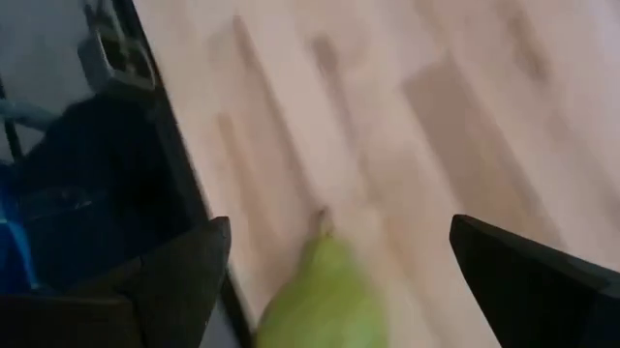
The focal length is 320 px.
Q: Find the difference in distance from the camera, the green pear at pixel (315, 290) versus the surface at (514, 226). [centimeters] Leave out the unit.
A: 3.3
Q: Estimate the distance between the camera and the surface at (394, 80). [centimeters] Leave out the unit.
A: 22.9
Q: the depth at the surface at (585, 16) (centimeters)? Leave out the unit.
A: 19.2
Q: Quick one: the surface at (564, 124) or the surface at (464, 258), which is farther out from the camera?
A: surface at (564, 124)
